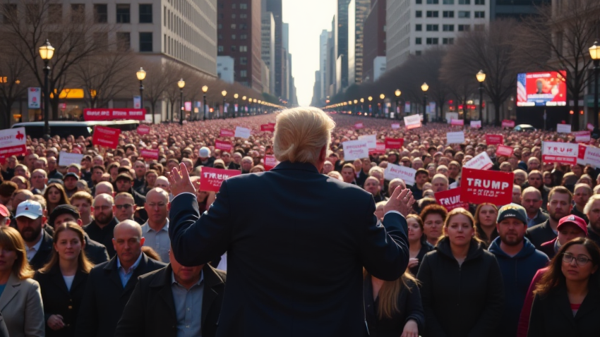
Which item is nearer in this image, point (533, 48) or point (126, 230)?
point (126, 230)

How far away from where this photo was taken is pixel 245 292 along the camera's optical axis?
12.0ft

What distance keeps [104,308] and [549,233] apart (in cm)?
587

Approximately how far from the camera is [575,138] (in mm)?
26083

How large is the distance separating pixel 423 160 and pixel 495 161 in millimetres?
4799

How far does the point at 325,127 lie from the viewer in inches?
149

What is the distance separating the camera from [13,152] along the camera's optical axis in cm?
1981

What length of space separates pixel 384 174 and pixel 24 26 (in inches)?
2324

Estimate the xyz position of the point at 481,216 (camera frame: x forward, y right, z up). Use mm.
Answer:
(9705, 2336, -624)

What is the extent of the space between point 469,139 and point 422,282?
28.3 metres

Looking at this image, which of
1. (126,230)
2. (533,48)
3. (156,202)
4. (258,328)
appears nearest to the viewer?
(258,328)

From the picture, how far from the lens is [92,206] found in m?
11.0

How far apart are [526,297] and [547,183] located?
10.2m

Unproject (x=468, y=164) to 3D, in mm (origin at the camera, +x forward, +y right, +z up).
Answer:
(16823, 3766, 87)

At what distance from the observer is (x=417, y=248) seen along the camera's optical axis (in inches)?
324

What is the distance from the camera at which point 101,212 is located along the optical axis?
9593mm

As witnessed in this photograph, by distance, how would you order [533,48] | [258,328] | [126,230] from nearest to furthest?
[258,328] → [126,230] → [533,48]

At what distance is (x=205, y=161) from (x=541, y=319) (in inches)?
628

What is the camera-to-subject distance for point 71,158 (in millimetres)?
18391

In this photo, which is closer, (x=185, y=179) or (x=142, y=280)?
(x=185, y=179)

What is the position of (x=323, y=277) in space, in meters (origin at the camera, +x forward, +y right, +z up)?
(3.60, 0.11, -0.52)

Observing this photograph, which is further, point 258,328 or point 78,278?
point 78,278

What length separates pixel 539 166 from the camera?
60.9 ft
